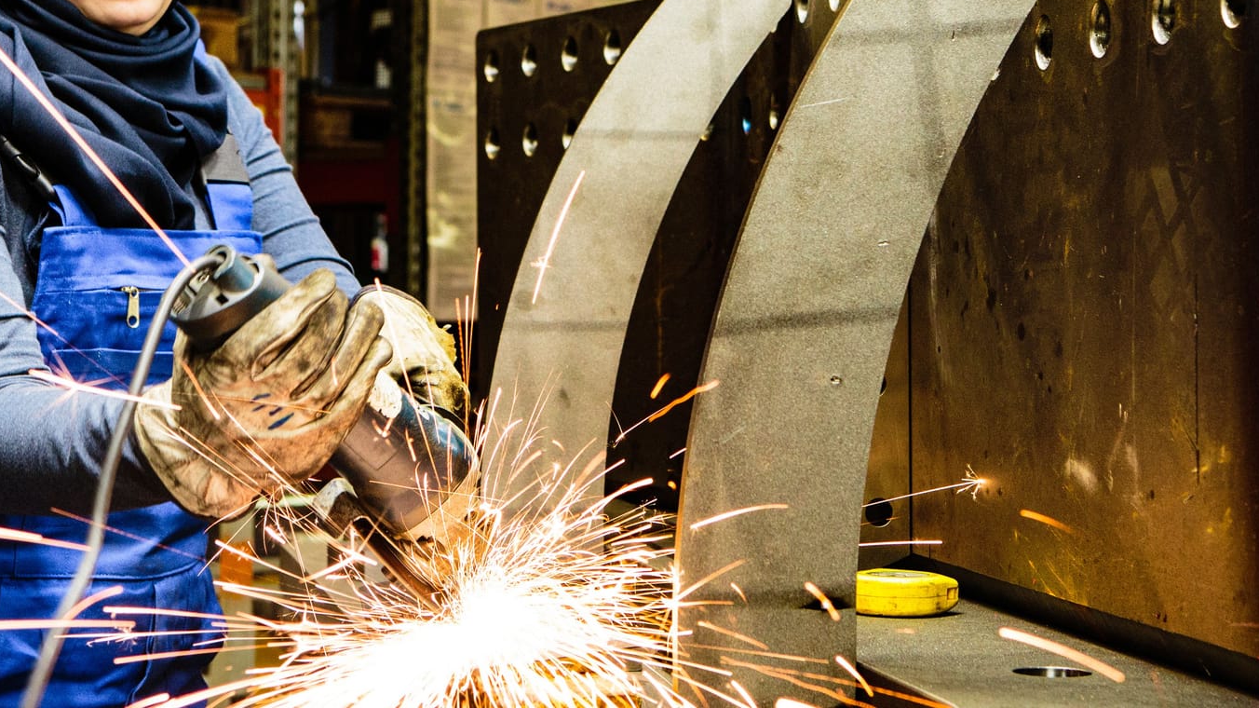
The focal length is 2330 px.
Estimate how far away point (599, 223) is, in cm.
189.0
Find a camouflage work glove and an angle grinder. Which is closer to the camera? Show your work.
Camouflage work glove: pixel (263, 399), depth: about 133.8 cm
Angle grinder: pixel (379, 447), depth: about 159.0 cm
Depths: 133.8 < 159.0
Closer to the camera: camouflage work glove
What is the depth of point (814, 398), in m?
1.37
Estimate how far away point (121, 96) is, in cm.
168.9
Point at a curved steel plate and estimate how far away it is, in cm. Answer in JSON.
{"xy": [624, 197], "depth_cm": 188.1}
